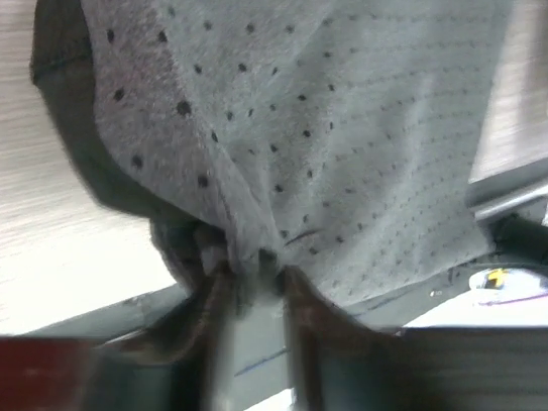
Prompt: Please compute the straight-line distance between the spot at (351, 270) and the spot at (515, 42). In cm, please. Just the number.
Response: 28.6

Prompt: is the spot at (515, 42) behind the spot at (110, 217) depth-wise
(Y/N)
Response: Y

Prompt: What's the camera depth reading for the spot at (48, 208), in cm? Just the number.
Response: 21.3

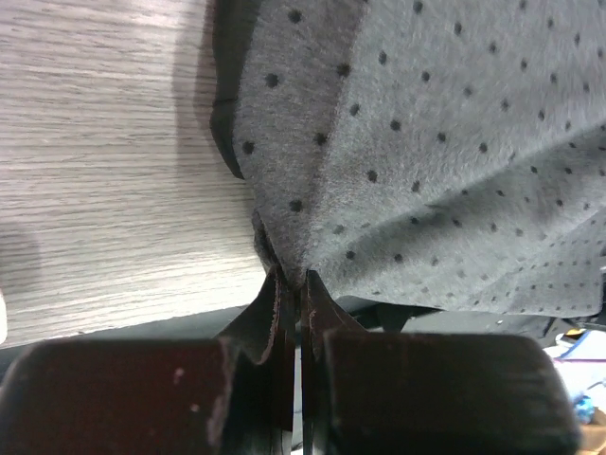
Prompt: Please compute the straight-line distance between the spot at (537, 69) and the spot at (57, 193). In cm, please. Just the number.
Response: 22.0

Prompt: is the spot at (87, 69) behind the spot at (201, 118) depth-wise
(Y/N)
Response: N

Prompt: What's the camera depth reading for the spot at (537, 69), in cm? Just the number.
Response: 18.4

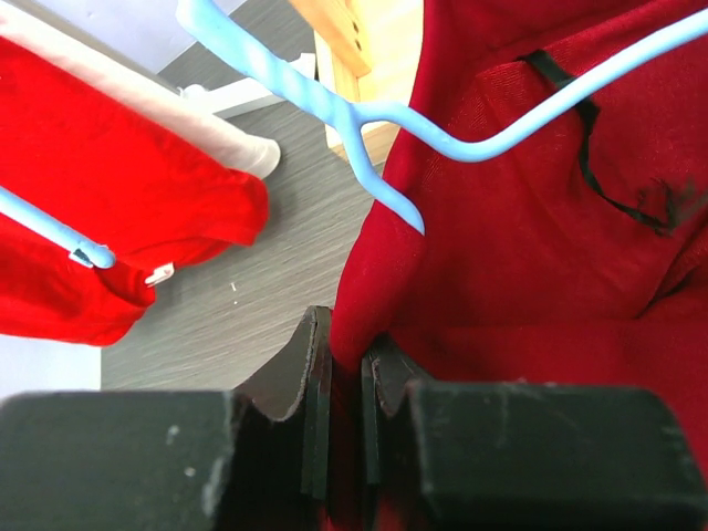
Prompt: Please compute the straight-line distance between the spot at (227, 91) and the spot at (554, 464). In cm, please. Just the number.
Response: 53.4

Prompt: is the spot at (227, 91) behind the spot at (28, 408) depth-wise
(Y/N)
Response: Y

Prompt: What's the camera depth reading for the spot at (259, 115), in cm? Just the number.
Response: 48.6

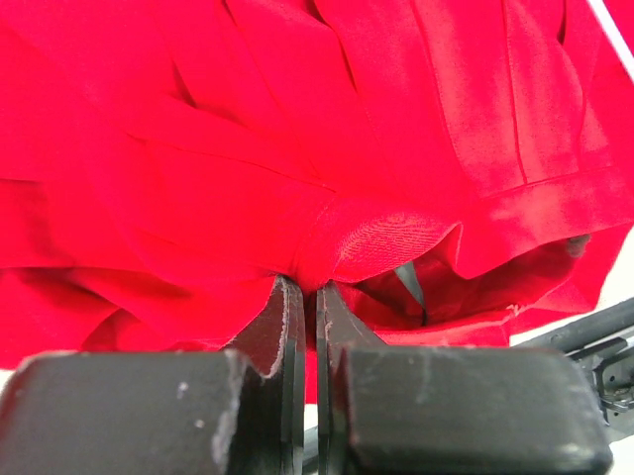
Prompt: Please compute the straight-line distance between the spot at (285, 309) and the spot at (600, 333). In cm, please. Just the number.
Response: 41.1

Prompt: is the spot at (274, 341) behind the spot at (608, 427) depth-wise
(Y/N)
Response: N

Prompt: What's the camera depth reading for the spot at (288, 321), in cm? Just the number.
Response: 9.9

